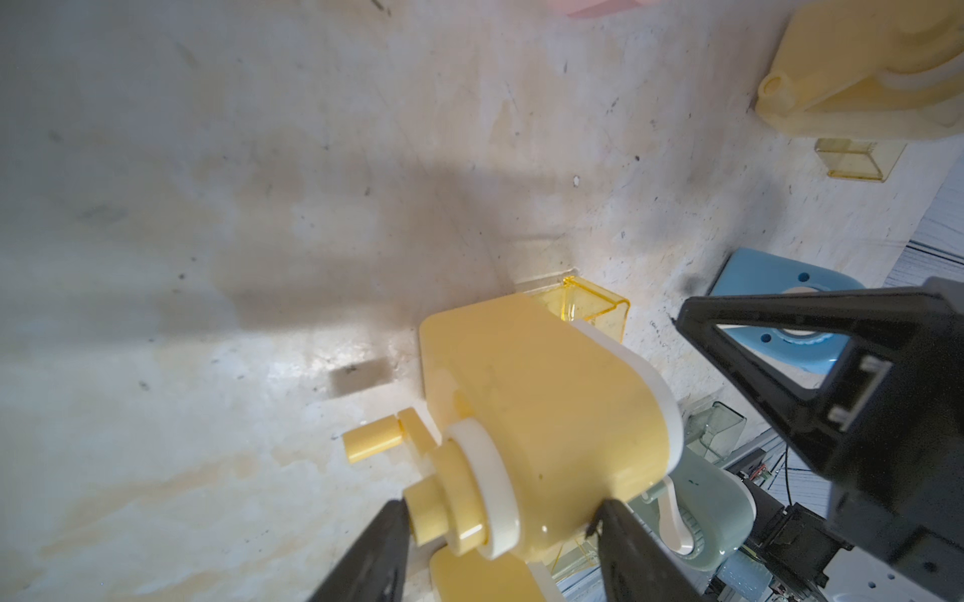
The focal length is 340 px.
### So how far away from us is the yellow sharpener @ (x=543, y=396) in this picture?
Around 97 millimetres.

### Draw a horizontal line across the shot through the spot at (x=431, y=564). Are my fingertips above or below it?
In the shot, the fingertips are above the spot at (x=431, y=564).

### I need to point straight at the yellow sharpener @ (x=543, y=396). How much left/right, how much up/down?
The offset is 16 millimetres right and 24 millimetres up.

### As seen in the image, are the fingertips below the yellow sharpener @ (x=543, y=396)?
Yes.

